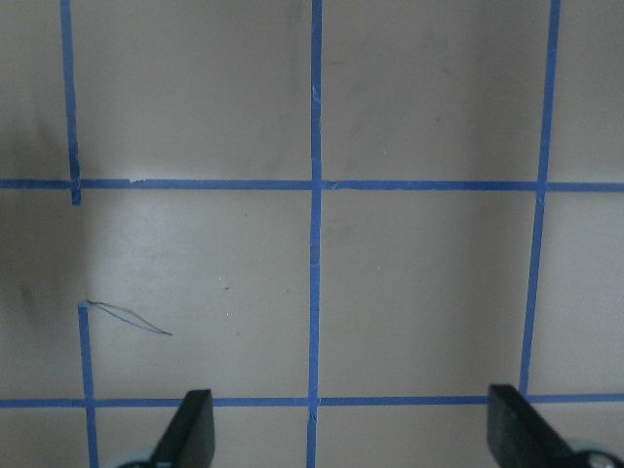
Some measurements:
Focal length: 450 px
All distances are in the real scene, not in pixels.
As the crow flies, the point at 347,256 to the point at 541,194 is 0.217 meters.
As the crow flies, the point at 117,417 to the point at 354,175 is 0.374 meters.
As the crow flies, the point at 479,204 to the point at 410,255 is 0.090 meters.
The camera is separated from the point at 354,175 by 0.472 meters.
